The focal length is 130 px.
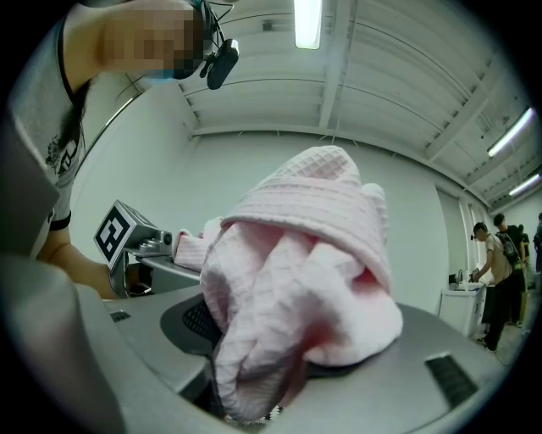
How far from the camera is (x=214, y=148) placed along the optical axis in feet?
5.134

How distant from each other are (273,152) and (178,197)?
4.334ft

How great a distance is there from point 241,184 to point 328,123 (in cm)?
129.6

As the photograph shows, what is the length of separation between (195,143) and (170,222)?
1.205m

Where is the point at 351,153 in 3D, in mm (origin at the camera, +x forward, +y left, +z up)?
(1359, -1004, 800)

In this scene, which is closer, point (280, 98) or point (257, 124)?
point (280, 98)

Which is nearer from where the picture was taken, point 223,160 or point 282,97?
point 282,97

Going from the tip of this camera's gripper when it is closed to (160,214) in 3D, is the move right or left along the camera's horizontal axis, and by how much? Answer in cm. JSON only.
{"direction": "left", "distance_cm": 139.7}

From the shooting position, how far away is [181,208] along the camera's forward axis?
1.350 m

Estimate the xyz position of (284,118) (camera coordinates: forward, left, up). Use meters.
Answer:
(1.381, -0.155, 1.243)

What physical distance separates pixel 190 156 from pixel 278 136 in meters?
1.261

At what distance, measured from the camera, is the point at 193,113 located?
136.1cm

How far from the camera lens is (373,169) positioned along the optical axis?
127.5cm

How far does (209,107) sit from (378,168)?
232.3 centimetres

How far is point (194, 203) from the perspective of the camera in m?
1.352

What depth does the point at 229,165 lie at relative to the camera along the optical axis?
4.777 ft

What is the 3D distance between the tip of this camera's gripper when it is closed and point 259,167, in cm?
145.3

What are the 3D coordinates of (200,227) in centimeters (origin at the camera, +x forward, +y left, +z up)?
(126.2, 76.4, -11.6)

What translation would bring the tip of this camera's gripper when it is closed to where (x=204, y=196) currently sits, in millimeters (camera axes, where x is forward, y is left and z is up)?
(1259, 767, 289)

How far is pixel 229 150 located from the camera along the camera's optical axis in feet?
5.012

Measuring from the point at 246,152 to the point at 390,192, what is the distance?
183.1 centimetres

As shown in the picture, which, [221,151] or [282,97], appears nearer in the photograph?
[282,97]

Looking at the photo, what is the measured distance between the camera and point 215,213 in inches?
51.01

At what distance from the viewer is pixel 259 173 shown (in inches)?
54.76
